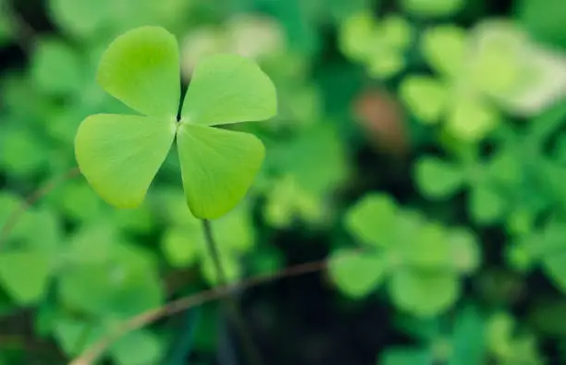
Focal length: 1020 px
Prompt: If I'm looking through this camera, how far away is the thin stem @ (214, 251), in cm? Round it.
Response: 16 cm

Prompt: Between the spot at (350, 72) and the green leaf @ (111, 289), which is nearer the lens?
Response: the green leaf @ (111, 289)

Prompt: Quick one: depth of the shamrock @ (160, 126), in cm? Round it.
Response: 14 cm

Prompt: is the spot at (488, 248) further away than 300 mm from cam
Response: no

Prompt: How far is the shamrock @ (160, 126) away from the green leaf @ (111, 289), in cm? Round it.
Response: 5 cm

